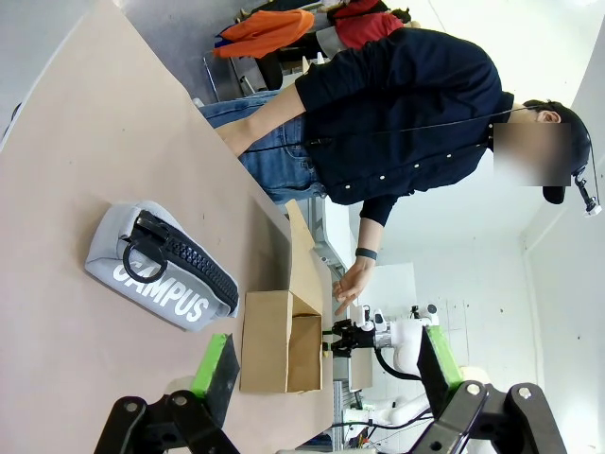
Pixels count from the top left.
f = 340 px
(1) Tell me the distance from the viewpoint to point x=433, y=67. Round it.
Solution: 66 cm
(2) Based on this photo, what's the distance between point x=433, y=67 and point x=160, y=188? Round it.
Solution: 61 cm
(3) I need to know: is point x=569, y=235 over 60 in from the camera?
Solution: yep
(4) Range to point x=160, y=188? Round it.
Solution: 42 cm
